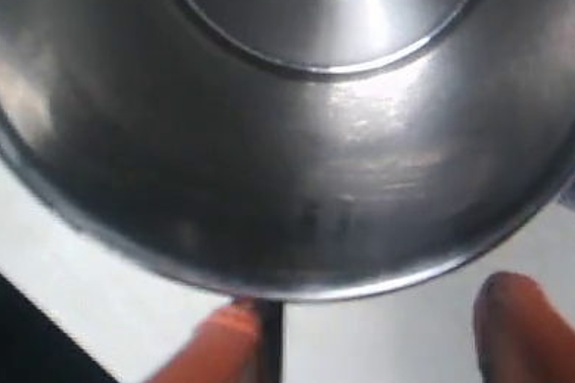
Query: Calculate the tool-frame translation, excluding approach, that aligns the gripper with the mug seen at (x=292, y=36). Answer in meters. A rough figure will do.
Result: 0.02 left, 0.04 up
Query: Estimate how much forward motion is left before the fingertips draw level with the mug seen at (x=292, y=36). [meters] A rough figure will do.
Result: 0.06
